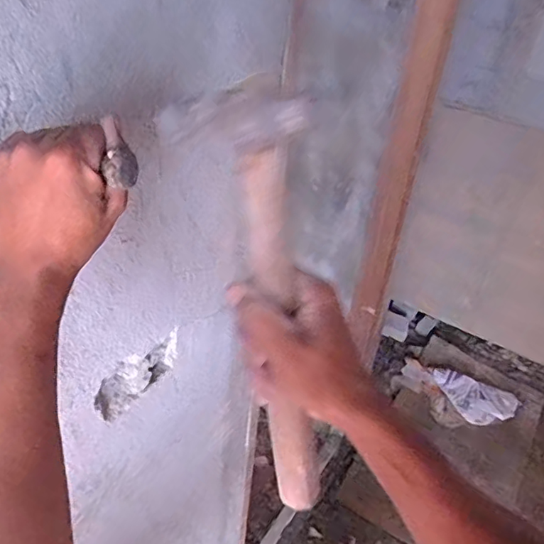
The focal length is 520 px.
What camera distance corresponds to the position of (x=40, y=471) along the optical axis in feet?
0.968

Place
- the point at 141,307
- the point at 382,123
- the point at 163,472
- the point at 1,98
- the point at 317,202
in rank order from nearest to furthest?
the point at 1,98 → the point at 141,307 → the point at 163,472 → the point at 382,123 → the point at 317,202

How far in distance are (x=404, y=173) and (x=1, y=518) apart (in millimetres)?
1705

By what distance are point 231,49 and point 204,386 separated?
0.518 metres

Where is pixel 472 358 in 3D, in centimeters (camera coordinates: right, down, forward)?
(103.1, 44.7, 265.2)

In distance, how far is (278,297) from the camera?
34.2cm

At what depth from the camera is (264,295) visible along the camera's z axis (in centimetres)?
34.4

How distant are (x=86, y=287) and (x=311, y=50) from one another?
1.133 m

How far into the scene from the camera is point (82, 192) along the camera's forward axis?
0.323m

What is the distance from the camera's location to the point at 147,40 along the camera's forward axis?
1.659 ft

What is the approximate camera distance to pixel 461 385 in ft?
8.204

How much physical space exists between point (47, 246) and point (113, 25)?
0.251 metres

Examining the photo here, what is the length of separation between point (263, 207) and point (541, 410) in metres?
2.554

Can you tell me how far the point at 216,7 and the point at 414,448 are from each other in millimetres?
494

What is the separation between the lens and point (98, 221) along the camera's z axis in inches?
13.37

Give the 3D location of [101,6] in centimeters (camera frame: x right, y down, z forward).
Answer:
(-14.8, -23.1, 44.9)

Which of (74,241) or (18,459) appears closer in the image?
(18,459)

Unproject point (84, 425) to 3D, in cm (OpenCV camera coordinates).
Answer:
(-23.2, 18.9, 63.9)

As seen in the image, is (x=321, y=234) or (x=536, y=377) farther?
(x=536, y=377)

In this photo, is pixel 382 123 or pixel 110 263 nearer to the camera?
pixel 110 263

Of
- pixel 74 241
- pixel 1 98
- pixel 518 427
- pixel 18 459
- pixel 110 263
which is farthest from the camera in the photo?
pixel 518 427

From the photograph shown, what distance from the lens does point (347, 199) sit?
1.819m

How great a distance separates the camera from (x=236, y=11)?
599 millimetres
